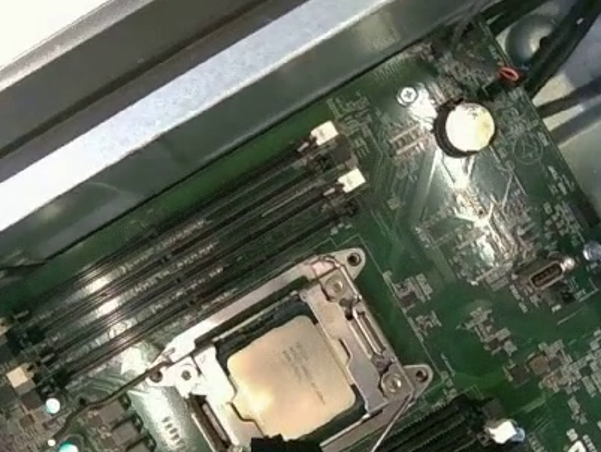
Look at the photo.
Input: depth of the motherboard seen at 491,247
Output: 25.4 centimetres
Input: Quick one: depth of point 23,285?
Output: 23.4 centimetres
Input: So how far away from us is point 311,214 in this picture?
Output: 24.5 centimetres
Input: Point 440,87 or point 38,126: which one is nearer the camera?
Output: point 38,126
Input: depth from camera for point 396,250
Output: 25.0 centimetres
Input: At what distance from the camera does point 103,322 appear?
Output: 23.7 centimetres
Input: Depth to point 405,153, please.
Output: 25.0 centimetres
Input: In three-dimensional space, how far apart are point 440,87 and the motherboard seen at 491,247?
Output: 7.0 centimetres
